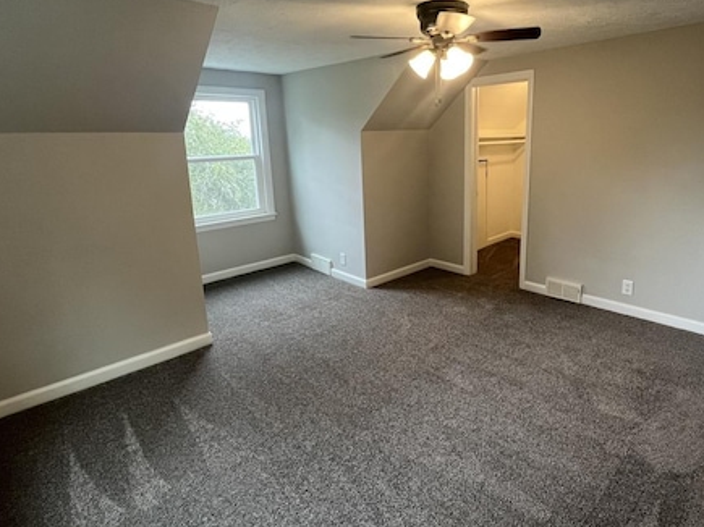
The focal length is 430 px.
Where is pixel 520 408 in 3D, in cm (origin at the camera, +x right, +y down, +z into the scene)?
(95, 80, 237)

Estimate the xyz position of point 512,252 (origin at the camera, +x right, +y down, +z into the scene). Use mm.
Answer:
(1990, -139, 5078)

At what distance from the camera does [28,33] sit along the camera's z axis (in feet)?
6.55

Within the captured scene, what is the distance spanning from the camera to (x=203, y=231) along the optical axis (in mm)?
4558

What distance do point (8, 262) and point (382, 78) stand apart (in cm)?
279

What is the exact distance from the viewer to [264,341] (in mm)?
3367

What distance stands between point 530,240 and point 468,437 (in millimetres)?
2200

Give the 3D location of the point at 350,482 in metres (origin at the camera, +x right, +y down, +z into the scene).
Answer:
(0.01, 0.95, 2.00)

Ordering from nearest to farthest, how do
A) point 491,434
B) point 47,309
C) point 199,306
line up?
point 491,434 → point 47,309 → point 199,306

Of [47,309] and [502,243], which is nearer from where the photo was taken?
[47,309]

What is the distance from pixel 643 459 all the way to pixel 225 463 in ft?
6.37

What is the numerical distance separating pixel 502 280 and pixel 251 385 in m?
2.64

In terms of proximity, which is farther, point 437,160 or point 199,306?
point 437,160

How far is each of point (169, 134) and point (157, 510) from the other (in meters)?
2.09

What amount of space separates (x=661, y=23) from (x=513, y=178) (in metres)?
3.00

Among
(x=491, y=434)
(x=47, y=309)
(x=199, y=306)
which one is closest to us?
(x=491, y=434)

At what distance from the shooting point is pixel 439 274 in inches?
183

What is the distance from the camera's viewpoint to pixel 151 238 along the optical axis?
300 centimetres

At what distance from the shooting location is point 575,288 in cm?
356

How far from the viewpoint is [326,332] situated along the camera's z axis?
3451 millimetres

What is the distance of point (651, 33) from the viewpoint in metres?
2.65

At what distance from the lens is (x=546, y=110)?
3.35 metres

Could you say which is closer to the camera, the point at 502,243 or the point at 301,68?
the point at 301,68
